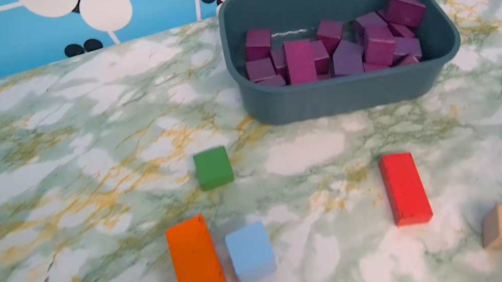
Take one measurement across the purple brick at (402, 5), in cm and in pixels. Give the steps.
Actual size ≈ 4.6 cm
Edges: (387, 1), (424, 13)
Size in pixels = √((424 - 387)² + (13 - 1)²) = 39 px
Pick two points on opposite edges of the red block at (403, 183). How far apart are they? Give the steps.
Actual size ≈ 6.2 cm
Edges: (395, 154), (415, 224)
Size in pixels = √((415 - 395)² + (224 - 154)²) = 73 px
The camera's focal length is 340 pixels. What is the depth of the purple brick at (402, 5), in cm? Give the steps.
Depth = focal length · actual size / size in pixels = 340 · 4.6 / 39 = 40.1 cm
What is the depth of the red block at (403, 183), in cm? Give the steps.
Depth = focal length · actual size / size in pixels = 340 · 6.2 / 73 = 28.9 cm
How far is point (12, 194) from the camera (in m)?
0.302
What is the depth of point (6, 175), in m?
0.313
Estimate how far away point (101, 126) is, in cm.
35.1
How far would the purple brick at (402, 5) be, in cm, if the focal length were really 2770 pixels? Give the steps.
Depth = focal length · actual size / size in pixels = 2770 · 4.6 / 39 = 326.7 cm
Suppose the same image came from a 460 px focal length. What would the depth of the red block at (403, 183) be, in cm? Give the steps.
Depth = focal length · actual size / size in pixels = 460 · 6.2 / 73 = 39.1 cm
